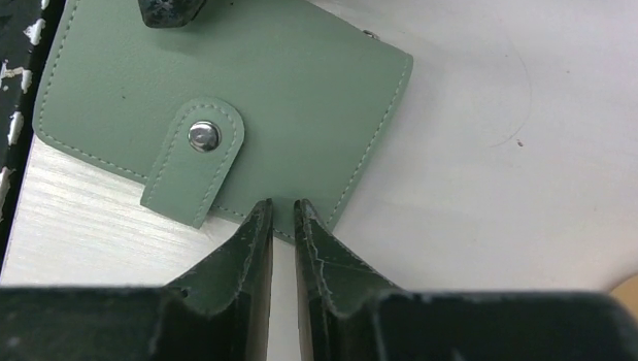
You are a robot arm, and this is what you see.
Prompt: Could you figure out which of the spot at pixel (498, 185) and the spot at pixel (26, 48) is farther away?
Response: spot at pixel (498, 185)

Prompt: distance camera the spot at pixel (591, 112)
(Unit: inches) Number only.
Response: 6.9

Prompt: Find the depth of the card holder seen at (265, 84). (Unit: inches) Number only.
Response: 5.4

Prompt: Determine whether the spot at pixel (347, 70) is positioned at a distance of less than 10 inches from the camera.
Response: Yes

